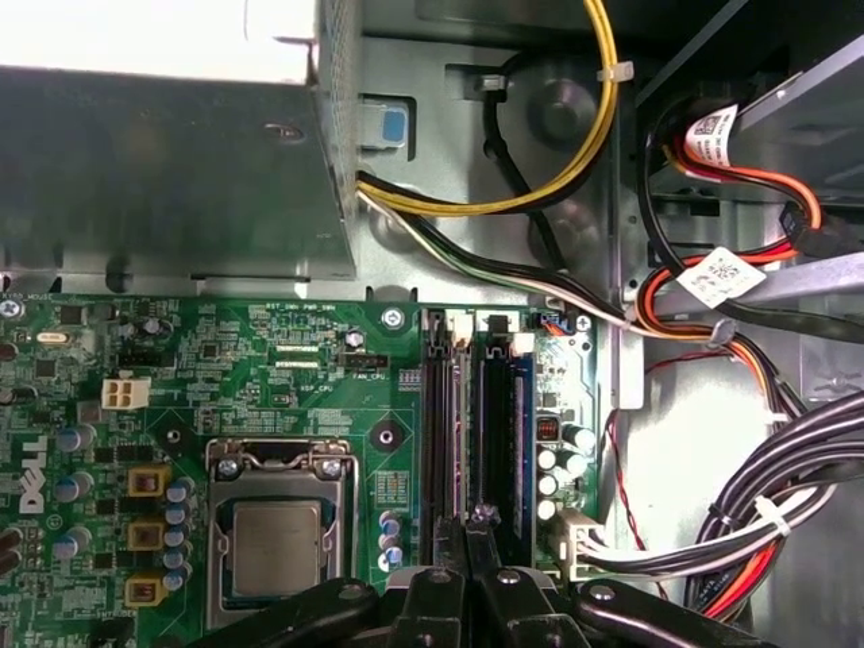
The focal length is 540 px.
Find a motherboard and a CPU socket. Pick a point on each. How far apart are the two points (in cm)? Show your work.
Motherboard: at (213, 455), depth ≈ 18.8 cm
CPU socket: at (284, 496), depth ≈ 18.7 cm
Difference across the image ≈ 2.9 cm
Depth difference = 18.8 - 18.7 = 0.1 cm
Total distance = √(difference across the image² + depth difference²) = √(2.9² + 0.1²) = 2.9 cm
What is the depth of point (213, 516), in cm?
18.4
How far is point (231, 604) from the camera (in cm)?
18.3
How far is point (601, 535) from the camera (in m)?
0.179
